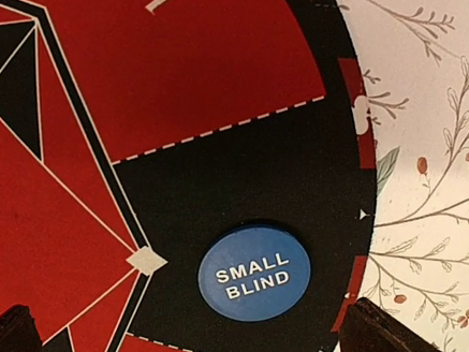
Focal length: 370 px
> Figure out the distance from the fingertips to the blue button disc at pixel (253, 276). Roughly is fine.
6 centimetres.
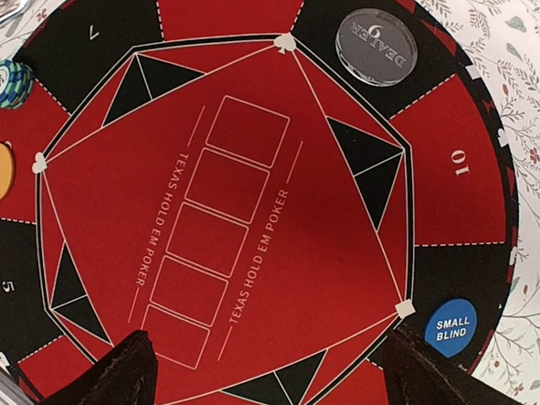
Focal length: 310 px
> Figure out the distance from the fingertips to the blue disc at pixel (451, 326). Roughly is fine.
17 centimetres.
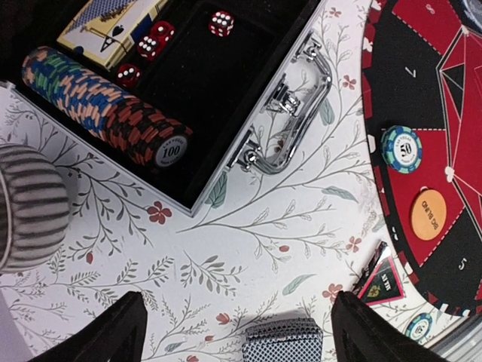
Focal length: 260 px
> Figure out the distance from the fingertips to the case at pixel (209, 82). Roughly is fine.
16 centimetres.
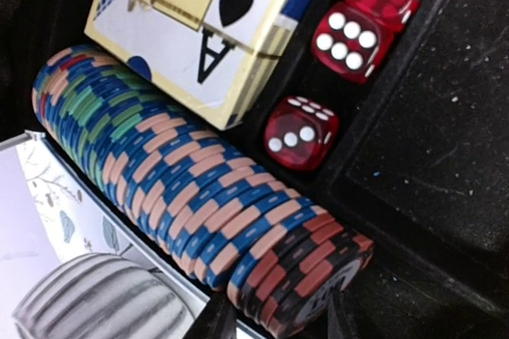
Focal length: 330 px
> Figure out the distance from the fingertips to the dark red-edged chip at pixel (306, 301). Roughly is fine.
3 centimetres.
